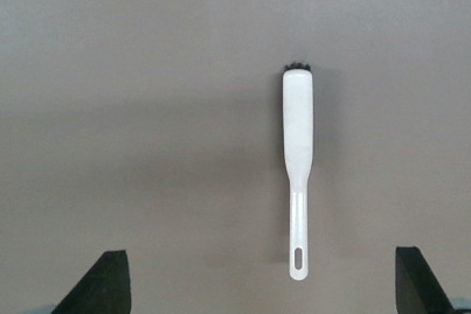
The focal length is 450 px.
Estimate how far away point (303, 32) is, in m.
0.626
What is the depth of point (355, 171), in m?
0.654
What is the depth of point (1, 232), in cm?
67.9
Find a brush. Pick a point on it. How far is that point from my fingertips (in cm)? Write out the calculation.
Where the fingertips would meet: at (263, 256), depth: about 16.4 cm
Brush: at (297, 124), depth: about 60.0 cm
Ahead = object depth - fingertip depth = 60.0 - 16.4 = 43.6 cm
Right of the fingertips: about 1.7 cm
Down from the fingertips: about -1.7 cm
Distance = sqrt(ahead^2 + right^2 + down^2) = sqrt(43.6^2 + 1.7^2 + (-1.7)^2) = 43.7 cm
